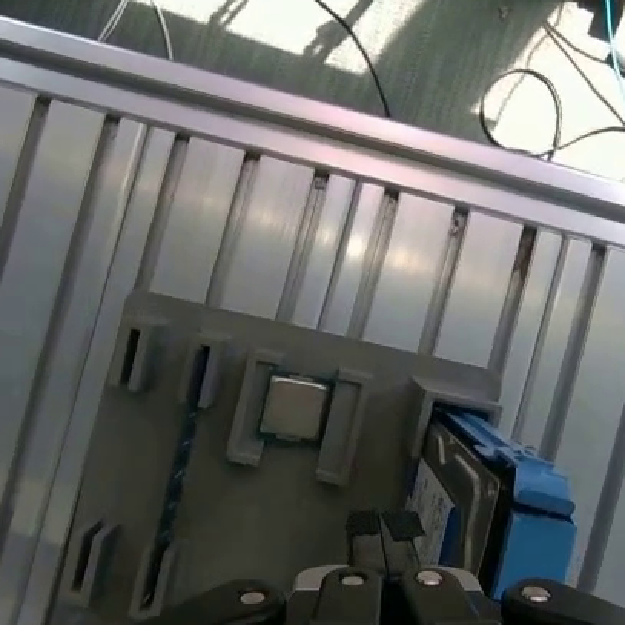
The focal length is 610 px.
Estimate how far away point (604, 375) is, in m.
0.338
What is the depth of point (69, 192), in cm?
33.4
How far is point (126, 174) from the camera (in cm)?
33.5
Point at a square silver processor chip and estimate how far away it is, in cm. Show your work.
Position in the image: (294, 400)
Opposite edges: (287, 439), (301, 377)
Apparent size = √((301 - 287)² + (439 - 377)²) = 64 px
Actual size ≈ 3.3 cm
Distance = focal length · actual size / apparent size = 610 · 3.3 / 64 = 31.5 cm
